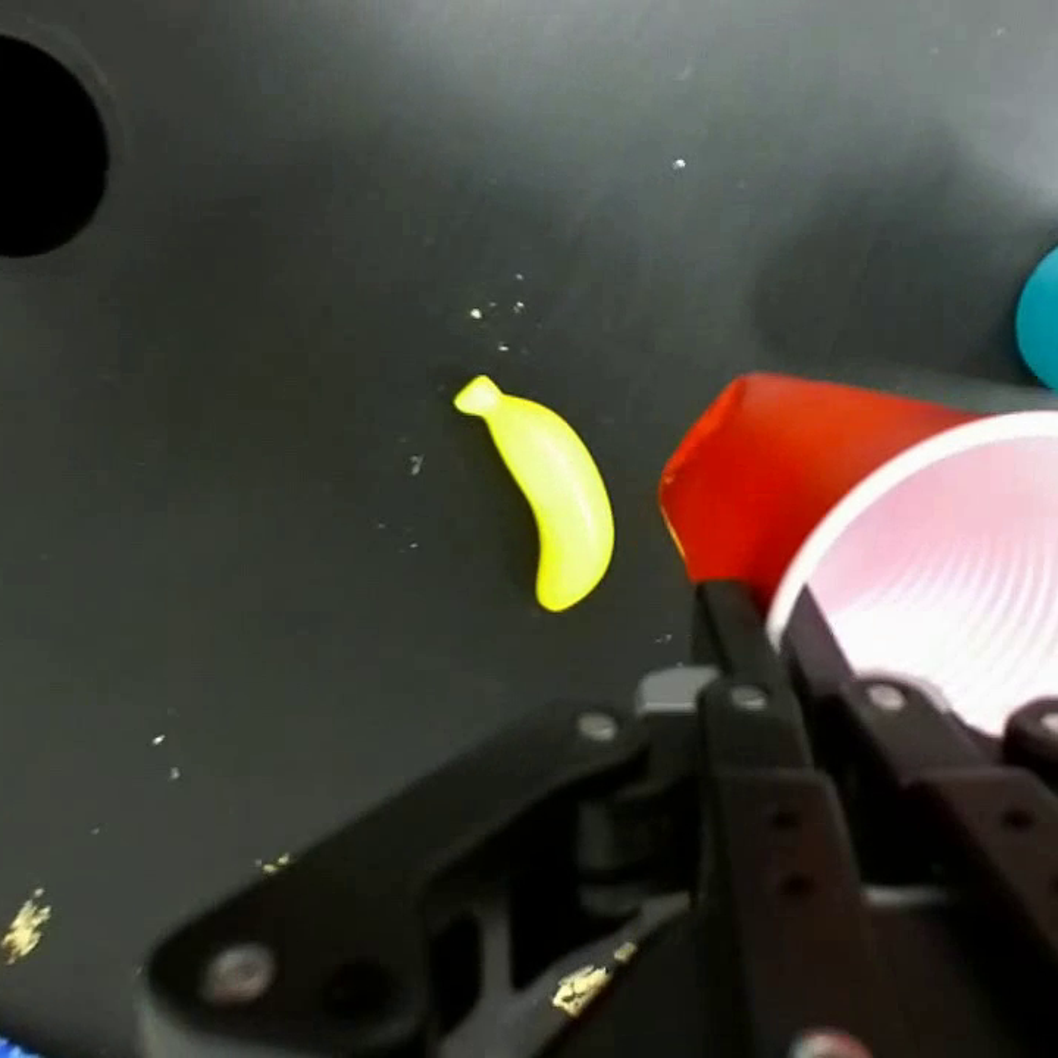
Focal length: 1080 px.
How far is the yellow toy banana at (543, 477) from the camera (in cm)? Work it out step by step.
Physical span ≈ 8.5 cm
Opposite edges: (508, 394), (591, 591)
Span in the image = √((591 − 508)² + (591 − 394)²) = 214 px
Depth = focal length × physical span / span in the image = 1080 × 8.5 / 214 = 42.9 cm
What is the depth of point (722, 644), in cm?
14.4
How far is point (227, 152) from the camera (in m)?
0.377
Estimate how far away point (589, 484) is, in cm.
40.6
